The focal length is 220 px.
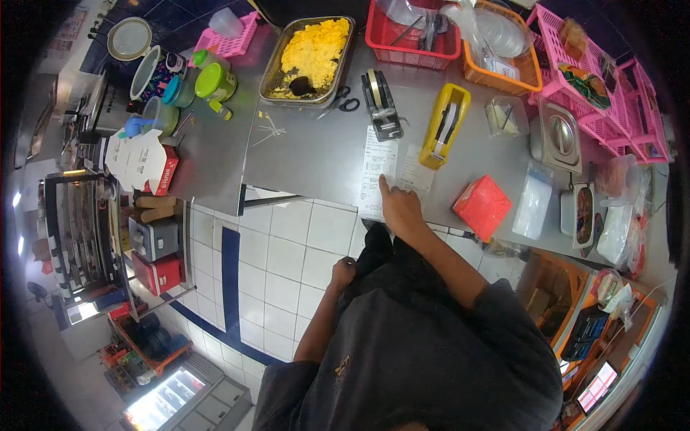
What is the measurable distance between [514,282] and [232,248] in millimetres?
2173

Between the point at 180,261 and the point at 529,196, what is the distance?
243.0 cm

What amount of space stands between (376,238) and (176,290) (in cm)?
248.2

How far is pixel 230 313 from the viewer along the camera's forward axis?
1763mm

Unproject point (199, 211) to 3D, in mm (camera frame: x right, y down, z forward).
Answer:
(-1312, -24, 1672)

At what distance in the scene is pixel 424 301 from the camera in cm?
36.8

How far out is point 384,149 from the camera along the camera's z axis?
1.696 feet

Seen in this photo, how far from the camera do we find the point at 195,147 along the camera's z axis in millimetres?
629

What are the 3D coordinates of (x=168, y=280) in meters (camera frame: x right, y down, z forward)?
(-1.650, 0.614, 1.495)

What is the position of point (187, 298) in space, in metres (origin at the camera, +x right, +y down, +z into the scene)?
(-1.766, 0.940, 1.866)

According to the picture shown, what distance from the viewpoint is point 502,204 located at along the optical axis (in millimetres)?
371

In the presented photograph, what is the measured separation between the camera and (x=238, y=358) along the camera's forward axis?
1.803 meters

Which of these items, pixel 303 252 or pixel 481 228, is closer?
pixel 481 228

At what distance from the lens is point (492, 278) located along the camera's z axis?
1.257m

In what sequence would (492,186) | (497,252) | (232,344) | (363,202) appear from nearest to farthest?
(492,186), (363,202), (497,252), (232,344)

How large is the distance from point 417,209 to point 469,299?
20.8 cm

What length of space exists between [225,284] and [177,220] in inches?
29.11

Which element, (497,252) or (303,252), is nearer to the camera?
(497,252)

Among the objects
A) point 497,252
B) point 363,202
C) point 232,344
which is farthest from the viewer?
point 232,344

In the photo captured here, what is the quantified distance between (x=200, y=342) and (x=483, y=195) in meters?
3.078

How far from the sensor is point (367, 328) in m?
0.329

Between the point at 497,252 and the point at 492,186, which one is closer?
the point at 492,186

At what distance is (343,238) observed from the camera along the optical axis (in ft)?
4.731
